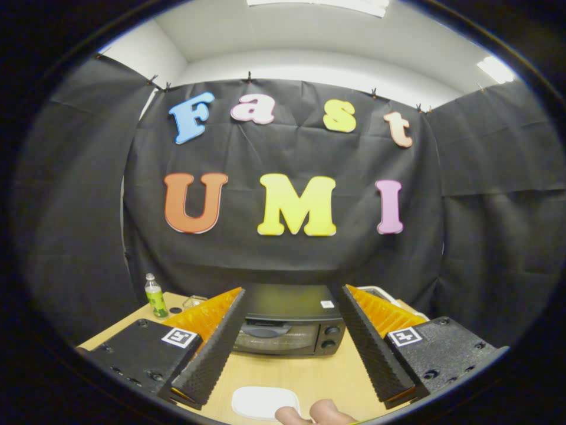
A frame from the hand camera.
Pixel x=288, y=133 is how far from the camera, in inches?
34.4 inches
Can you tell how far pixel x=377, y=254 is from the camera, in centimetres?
81.2 centimetres
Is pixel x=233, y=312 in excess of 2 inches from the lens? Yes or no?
yes
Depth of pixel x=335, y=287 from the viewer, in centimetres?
77.3 centimetres
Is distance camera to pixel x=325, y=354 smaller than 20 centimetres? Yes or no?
no
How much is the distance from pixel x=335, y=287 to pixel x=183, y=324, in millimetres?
812 millimetres
